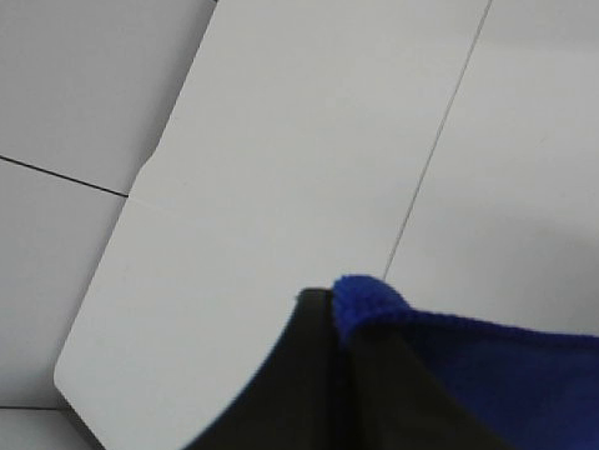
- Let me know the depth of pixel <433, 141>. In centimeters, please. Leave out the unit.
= 71.4
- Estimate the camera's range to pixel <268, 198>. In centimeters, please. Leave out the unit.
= 88.3
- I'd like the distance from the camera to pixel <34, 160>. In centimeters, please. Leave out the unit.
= 102.8
